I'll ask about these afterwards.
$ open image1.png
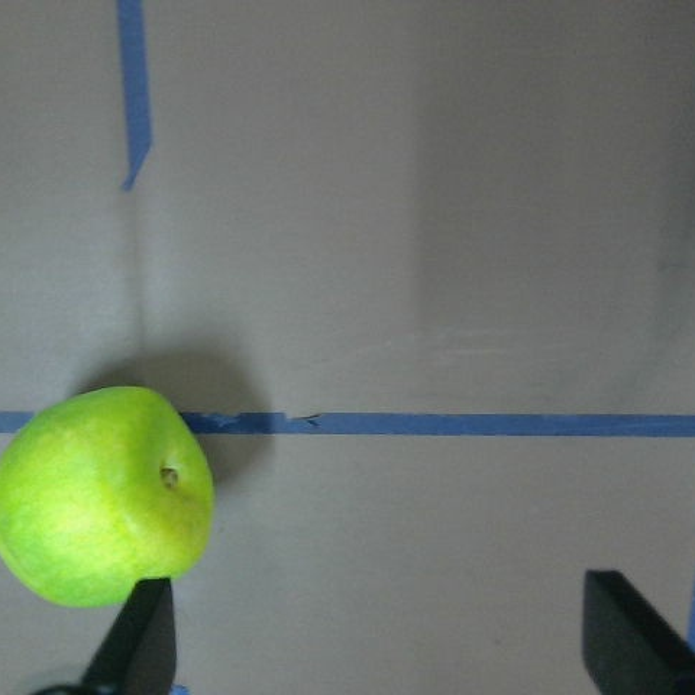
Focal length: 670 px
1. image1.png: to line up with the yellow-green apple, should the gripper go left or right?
left
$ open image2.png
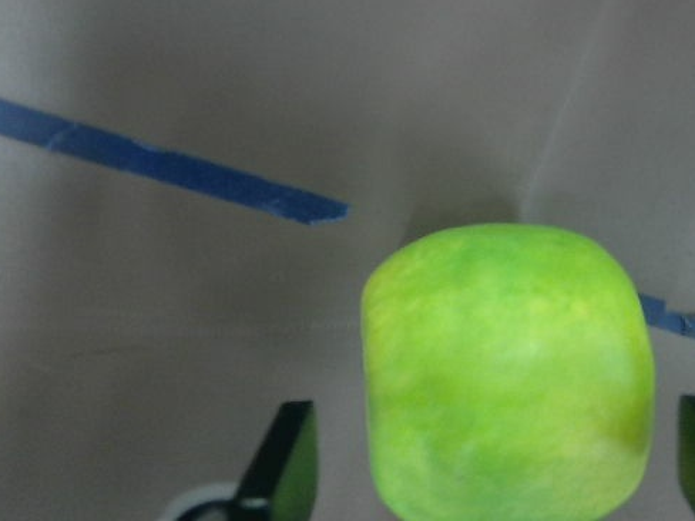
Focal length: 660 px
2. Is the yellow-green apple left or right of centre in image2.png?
right
